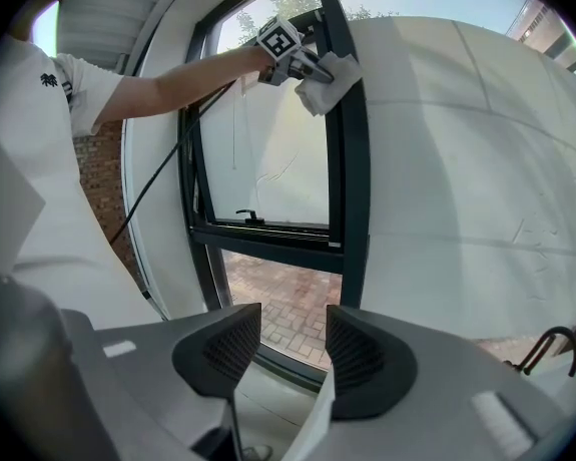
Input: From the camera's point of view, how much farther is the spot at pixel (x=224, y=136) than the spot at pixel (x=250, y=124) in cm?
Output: Approx. 8.8 cm.
